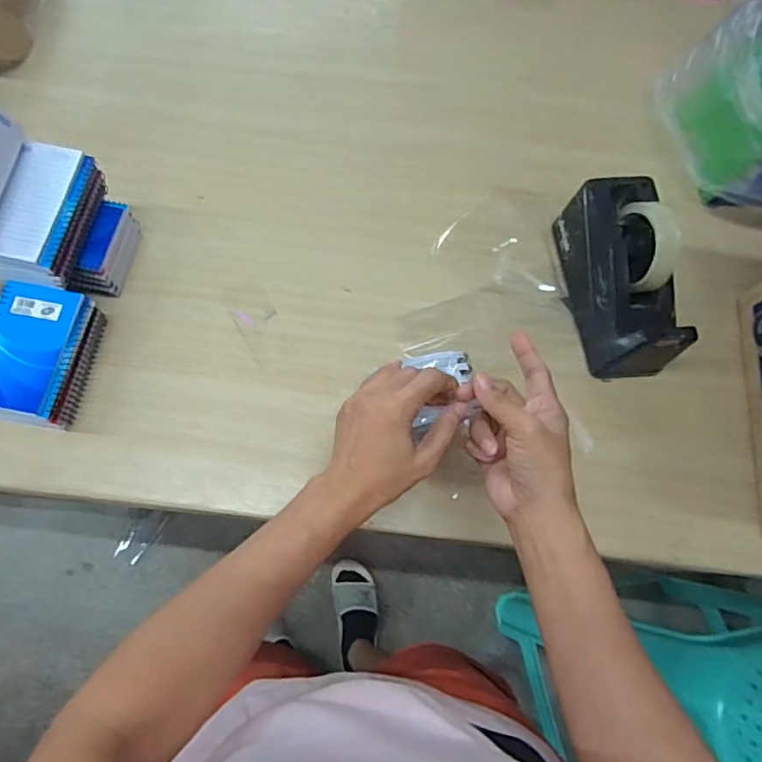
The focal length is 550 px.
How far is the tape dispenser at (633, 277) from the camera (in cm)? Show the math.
Edge pixels: (600, 178), (642, 377)
Physical span ≈ 21.7 cm
Span in the image = √((642 − 600)² + (377 − 178)²) = 203 px
Depth = focal length × physical span / span in the image = 550 × 21.7 / 203 = 58.8 cm
